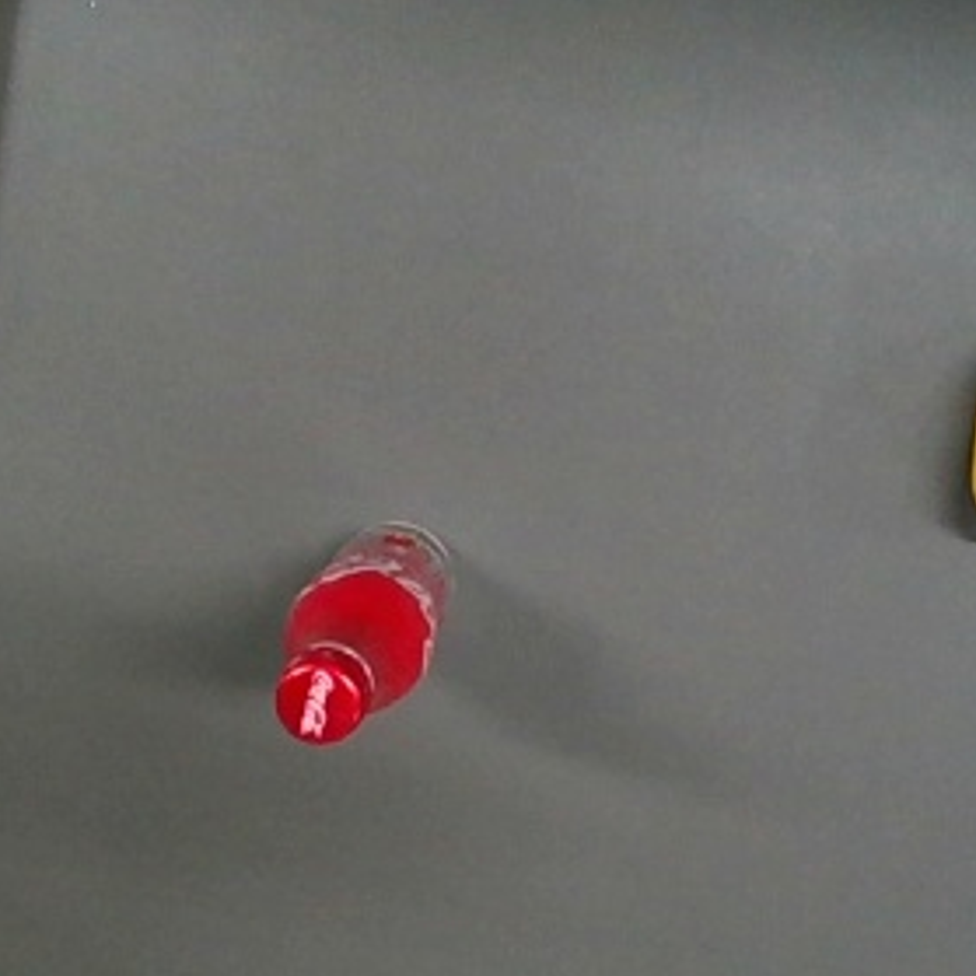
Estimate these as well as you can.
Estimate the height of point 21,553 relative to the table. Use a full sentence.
Relative to the table, the height of point 21,553 is 0.000 meters.
